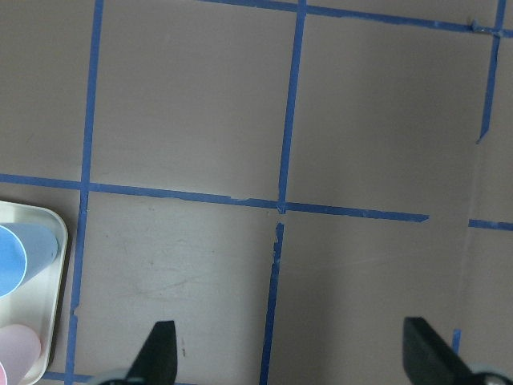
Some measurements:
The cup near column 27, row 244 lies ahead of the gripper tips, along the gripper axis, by 0.213 metres.
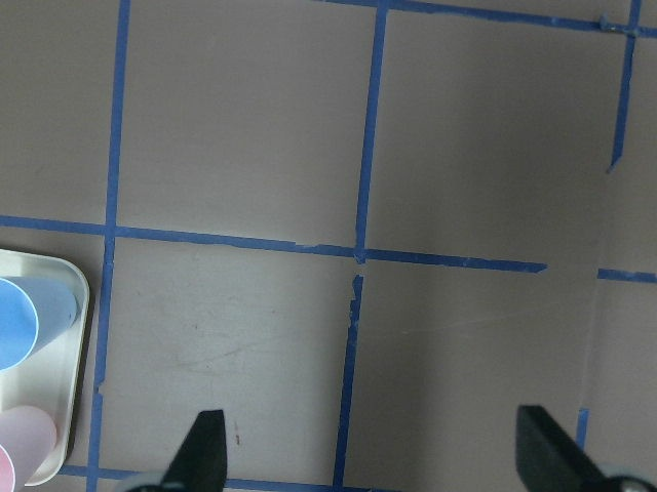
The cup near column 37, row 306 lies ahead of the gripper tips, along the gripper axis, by 0.213 metres.
